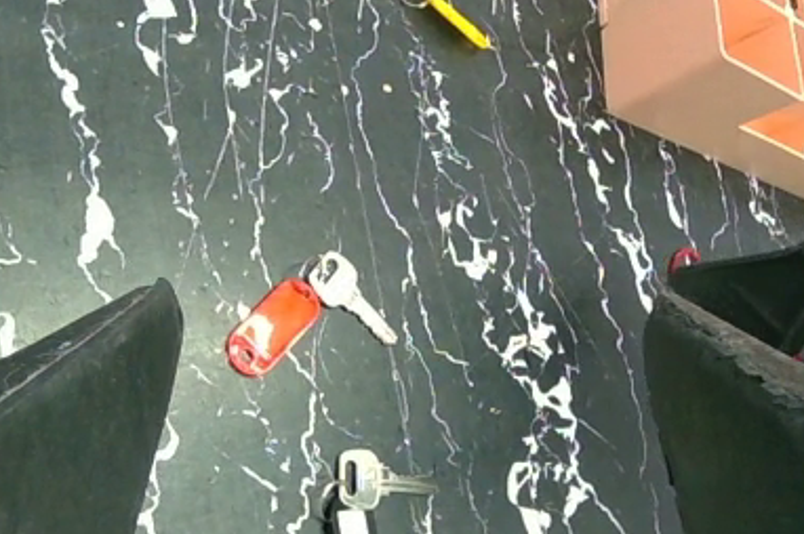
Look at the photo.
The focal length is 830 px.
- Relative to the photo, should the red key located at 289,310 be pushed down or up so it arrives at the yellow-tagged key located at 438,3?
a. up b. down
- a.
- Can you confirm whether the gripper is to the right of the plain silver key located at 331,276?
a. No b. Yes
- b.
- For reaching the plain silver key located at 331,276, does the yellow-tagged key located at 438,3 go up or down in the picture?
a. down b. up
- a.
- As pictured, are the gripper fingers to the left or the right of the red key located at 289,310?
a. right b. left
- a.
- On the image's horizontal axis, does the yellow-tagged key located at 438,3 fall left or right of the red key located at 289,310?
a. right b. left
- a.
